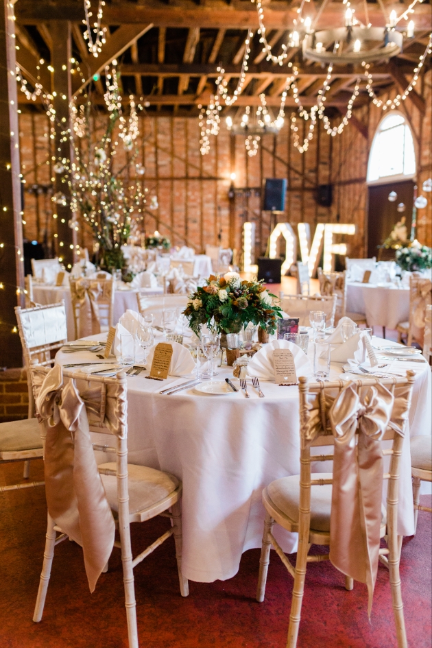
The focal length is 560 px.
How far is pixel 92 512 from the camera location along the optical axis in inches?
75.9

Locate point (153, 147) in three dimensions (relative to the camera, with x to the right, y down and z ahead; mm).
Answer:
(-1738, -4881, 15438)

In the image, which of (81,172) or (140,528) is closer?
(140,528)

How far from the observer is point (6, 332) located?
4.21 m

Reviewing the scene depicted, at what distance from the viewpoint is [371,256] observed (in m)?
13.5

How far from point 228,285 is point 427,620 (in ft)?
5.29

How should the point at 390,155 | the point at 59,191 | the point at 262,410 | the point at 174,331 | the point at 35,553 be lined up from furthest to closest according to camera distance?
the point at 390,155 → the point at 59,191 → the point at 174,331 → the point at 35,553 → the point at 262,410

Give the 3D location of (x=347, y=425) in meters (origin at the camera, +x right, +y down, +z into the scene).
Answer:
(0.42, 0.32, 1.76)

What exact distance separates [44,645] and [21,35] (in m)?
9.22

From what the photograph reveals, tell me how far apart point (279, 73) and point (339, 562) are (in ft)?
33.3

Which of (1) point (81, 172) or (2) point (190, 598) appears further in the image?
(1) point (81, 172)

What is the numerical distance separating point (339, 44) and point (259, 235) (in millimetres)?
9946

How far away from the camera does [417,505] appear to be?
8.24 feet

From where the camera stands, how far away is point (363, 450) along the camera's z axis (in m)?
1.84

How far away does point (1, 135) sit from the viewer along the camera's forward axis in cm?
398

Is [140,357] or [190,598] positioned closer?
[190,598]

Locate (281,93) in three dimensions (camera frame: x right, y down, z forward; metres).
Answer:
(1.57, -5.54, 13.40)

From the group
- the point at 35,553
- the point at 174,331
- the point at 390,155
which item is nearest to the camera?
the point at 35,553

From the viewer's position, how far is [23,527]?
2836 millimetres

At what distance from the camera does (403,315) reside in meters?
5.79

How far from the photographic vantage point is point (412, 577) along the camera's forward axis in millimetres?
2443

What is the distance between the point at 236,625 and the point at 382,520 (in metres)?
0.71

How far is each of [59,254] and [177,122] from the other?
794cm
